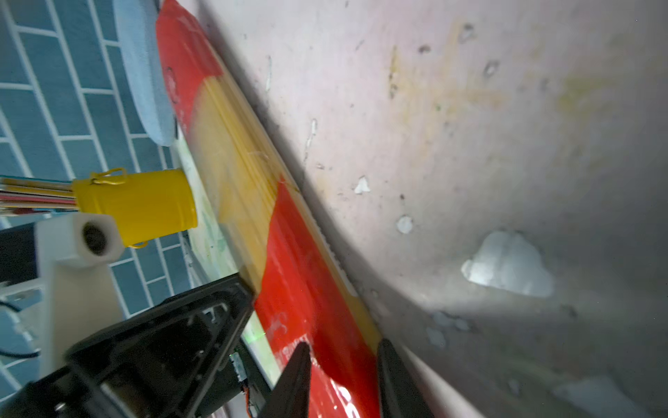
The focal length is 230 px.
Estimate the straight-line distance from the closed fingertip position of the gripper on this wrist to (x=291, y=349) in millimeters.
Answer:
30

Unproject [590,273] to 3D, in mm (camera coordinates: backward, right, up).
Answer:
(-53, 56, -12)

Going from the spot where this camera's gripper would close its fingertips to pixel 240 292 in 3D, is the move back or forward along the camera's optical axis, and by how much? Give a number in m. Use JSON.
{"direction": "forward", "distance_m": 0.053}

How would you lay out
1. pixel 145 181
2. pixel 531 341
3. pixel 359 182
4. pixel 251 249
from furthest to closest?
pixel 145 181 > pixel 251 249 > pixel 359 182 > pixel 531 341

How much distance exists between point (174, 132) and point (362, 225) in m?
0.334

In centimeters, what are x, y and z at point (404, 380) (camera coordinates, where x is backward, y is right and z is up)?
(-7.2, 2.0, -4.6)

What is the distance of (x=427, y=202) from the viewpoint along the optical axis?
7.7 centimetres

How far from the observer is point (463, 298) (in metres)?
0.076

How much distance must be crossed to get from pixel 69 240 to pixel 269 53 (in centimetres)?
14.1

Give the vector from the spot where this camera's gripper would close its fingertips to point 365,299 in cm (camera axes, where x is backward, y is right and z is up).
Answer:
(-1.7, 1.3, 1.5)

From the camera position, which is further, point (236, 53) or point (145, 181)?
point (145, 181)

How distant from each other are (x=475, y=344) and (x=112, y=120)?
548 mm

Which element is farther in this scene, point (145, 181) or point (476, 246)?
point (145, 181)

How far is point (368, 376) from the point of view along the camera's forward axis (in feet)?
0.291

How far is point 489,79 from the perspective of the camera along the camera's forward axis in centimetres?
5.8

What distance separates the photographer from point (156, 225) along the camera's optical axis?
1.084 feet

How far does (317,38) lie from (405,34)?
0.042 metres

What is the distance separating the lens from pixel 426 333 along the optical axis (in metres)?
0.090

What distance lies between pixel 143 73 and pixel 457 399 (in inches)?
15.11

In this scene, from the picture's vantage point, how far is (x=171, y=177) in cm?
34.4

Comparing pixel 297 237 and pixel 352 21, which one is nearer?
pixel 352 21

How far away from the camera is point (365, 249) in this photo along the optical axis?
0.338ft

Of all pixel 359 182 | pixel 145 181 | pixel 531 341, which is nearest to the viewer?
pixel 531 341

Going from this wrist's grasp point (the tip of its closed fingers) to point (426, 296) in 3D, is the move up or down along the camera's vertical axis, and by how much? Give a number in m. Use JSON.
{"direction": "up", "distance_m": 0.024}

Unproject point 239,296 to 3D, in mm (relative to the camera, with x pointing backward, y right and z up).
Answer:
(-147, -62, -45)

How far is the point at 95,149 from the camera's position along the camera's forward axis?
38.1 cm

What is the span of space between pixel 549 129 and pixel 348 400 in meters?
0.100
